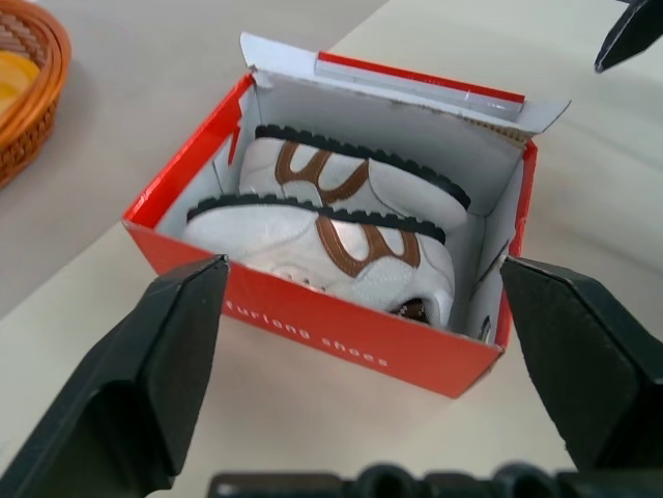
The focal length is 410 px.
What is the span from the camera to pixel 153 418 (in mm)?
62

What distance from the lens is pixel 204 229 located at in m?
0.212

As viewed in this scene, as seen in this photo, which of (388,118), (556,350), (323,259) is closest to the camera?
(556,350)

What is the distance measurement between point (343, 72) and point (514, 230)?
0.149 metres

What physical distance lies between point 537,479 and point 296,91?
26.0cm

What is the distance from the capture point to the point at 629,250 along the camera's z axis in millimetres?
283

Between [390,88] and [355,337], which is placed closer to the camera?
[355,337]

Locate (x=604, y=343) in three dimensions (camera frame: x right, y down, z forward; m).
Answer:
(0.045, 0.015, 0.066)

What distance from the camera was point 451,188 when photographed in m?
0.247

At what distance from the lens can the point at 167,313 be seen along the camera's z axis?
69mm

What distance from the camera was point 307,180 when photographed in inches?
10.15

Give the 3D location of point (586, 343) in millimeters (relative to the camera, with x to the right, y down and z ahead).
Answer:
(44, 16, 70)

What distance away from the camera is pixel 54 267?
0.280 m

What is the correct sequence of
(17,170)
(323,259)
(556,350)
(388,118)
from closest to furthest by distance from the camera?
(556,350), (323,259), (388,118), (17,170)

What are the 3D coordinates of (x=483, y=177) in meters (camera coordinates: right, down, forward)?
(0.099, -0.047, 0.265)

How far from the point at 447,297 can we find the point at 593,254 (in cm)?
13.6

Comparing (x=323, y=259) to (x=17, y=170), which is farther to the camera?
(x=17, y=170)

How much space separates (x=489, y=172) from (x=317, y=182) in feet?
0.362

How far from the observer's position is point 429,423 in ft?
0.724

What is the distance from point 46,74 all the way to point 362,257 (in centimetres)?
29.0

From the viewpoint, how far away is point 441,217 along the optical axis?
248 millimetres

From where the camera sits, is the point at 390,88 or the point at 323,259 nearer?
the point at 323,259

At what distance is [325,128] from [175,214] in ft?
0.374
